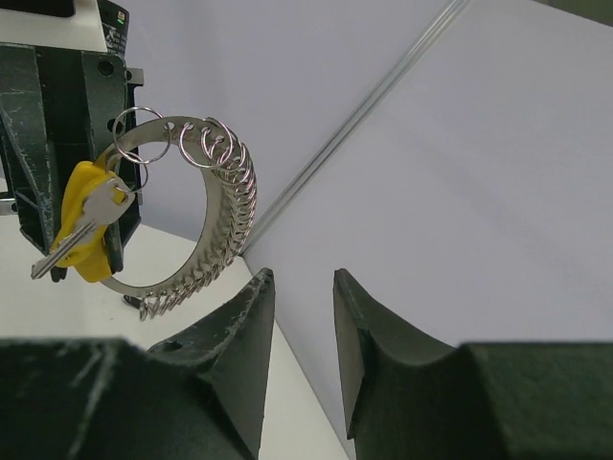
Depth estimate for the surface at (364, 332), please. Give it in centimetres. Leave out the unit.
8.5
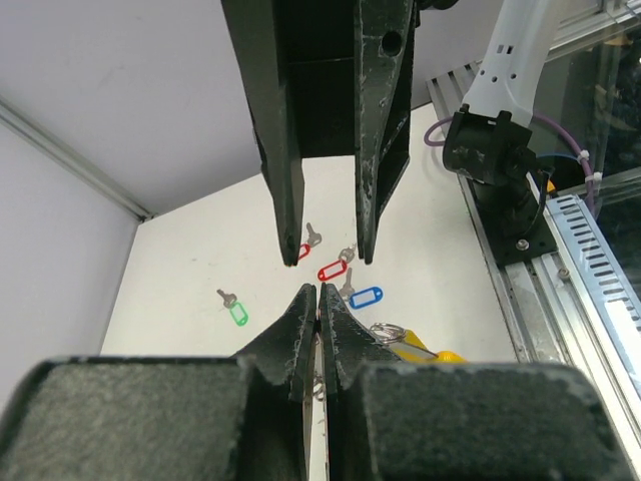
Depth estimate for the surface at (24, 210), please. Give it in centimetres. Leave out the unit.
72.3
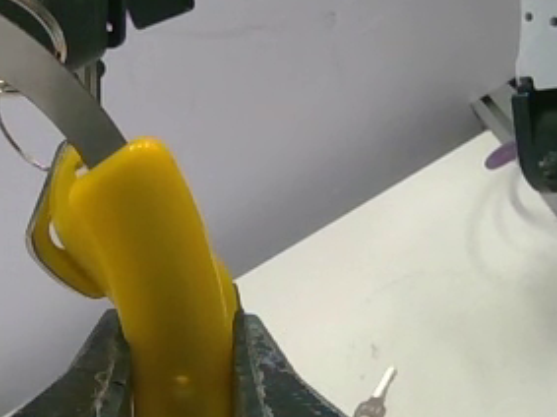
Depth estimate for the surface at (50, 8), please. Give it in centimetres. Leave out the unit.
15.3
